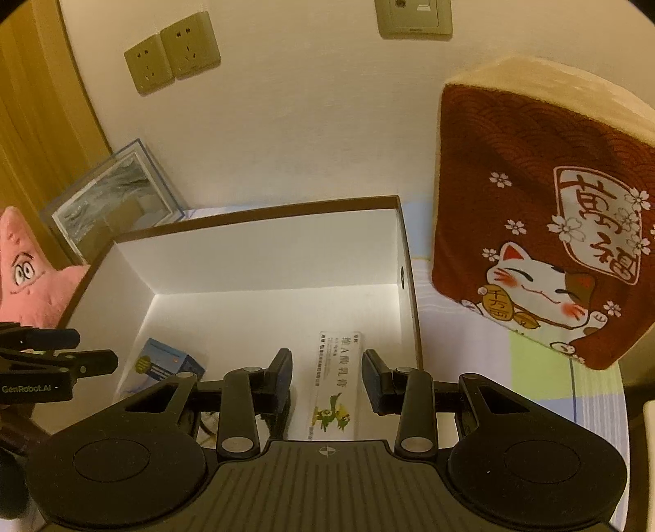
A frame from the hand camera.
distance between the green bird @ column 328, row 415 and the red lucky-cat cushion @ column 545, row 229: 22.4 centimeters
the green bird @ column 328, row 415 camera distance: 23.1 centimeters
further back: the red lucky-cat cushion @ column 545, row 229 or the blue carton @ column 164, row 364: the blue carton
